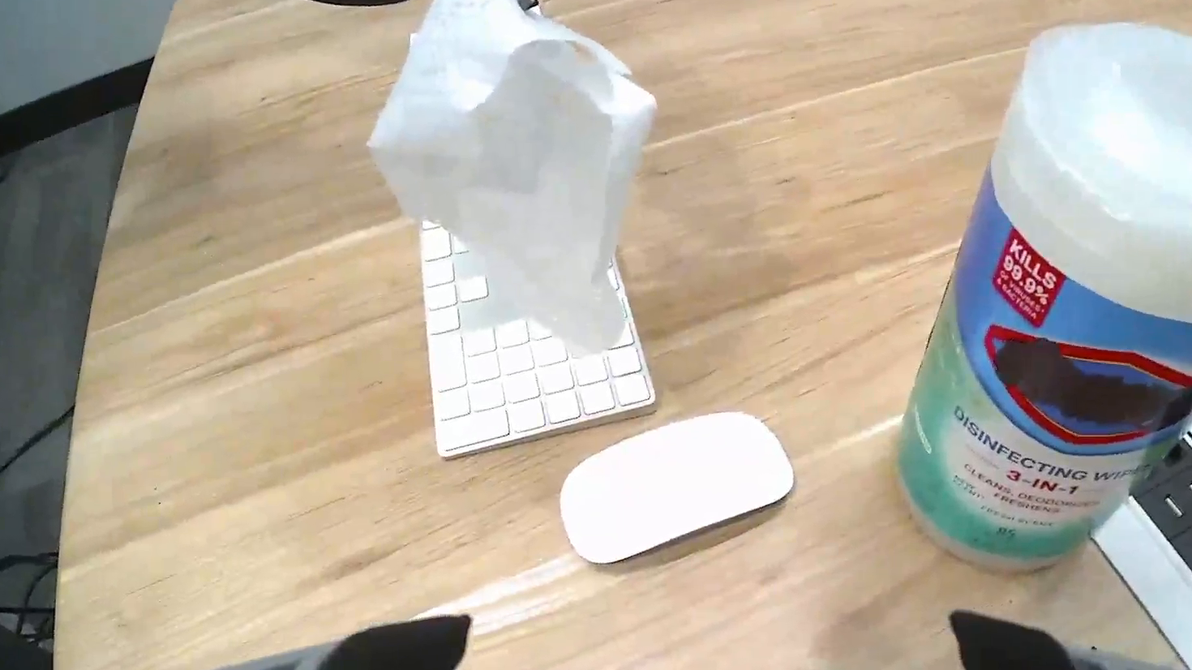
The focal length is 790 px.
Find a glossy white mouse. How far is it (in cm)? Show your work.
Location: (671, 480)
Opposite edges: (563, 522), (779, 441)
Apparent size = sqrt((779 - 563)^2 + (522 - 441)^2) = 231 px
Real size ≈ 11.3 cm
Distance from the camera = focal length * real size / apparent size = 790 * 11.3 / 231 = 38.6 cm
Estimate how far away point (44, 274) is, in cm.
150.3
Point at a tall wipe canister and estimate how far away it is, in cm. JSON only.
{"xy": [1161, 201], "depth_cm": 19.7}
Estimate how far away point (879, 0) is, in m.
0.66
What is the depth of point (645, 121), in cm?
28.5
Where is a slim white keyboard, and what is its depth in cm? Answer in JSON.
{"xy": [505, 380], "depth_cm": 41.8}
